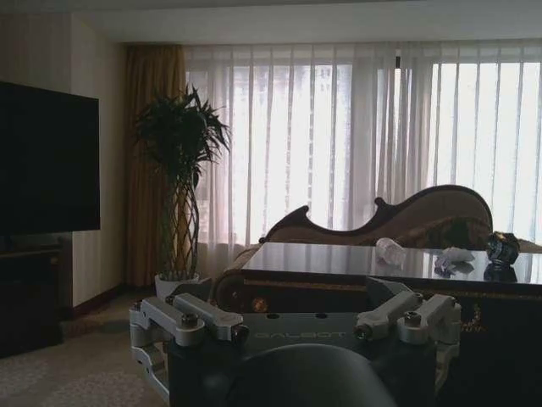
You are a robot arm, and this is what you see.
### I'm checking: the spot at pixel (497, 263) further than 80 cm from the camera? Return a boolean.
True

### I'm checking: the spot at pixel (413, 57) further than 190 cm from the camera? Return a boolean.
True

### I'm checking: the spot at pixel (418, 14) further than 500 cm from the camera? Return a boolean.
False

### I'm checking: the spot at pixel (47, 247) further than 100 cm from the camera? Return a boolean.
True

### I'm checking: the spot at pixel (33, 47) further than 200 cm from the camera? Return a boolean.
True

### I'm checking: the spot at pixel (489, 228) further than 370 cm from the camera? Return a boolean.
False

